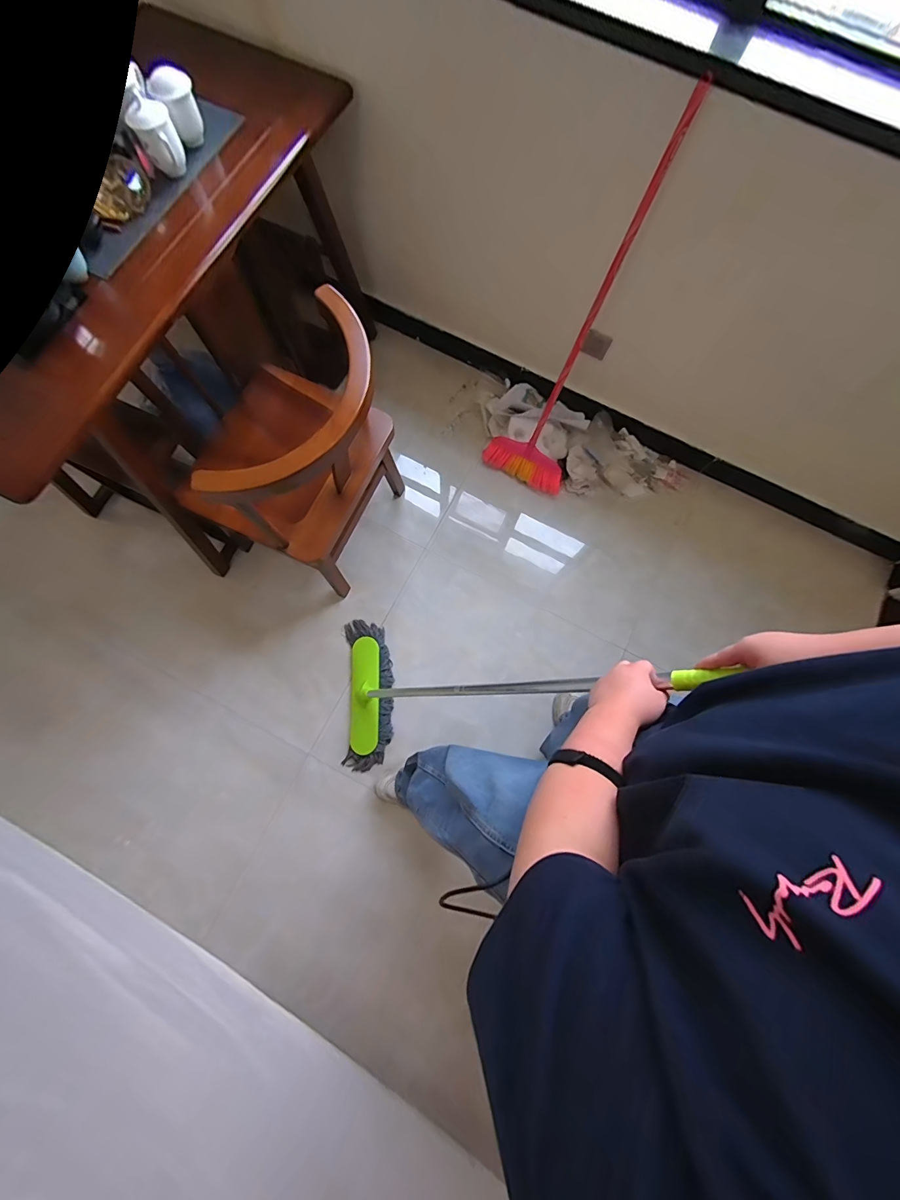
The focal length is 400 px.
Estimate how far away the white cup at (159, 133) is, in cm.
81.4
